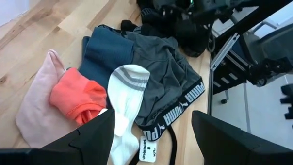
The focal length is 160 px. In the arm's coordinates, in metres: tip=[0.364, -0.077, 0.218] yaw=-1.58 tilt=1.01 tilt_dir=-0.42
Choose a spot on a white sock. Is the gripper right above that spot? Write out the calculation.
White sock: at (126, 97)
Going straight down, the gripper lands at: (77, 156)
Error right in the image ≈ 0.065 m
Error up in the image ≈ 0.112 m
Image right, in the arm's axes = (cos(yaw), sin(yaw)) = (cos(-1.58), sin(-1.58)) = (-0.009, -1.000)
Image up, in the arm's axes = (-sin(yaw), cos(yaw)) = (1.000, -0.009)
Move = error right × image right + error up × image up = 0.065 × (-0.009, -1.000) + 0.112 × (1.000, -0.009) = (0.111, -0.066) m
New position = tip + move = (0.364, -0.077) + (0.111, -0.066) = (0.475, -0.143) m
Distance to move = √(0.111² + (-0.066)²) = 0.129 m
Lined up (within 0.02 m)? 0.129 ≥ 0.02, so no
